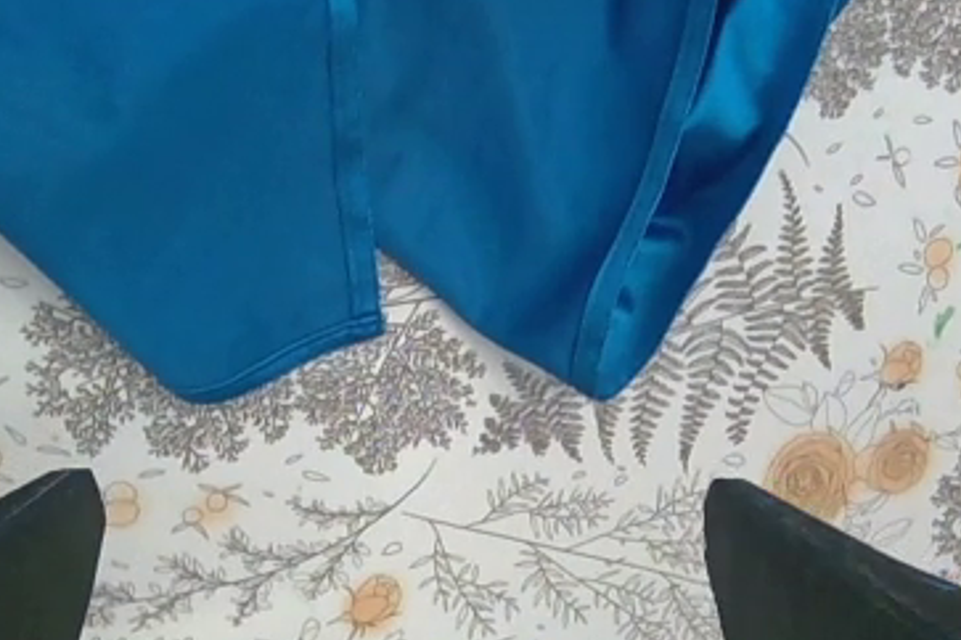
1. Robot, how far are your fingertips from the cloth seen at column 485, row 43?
Roughly 8.2 in
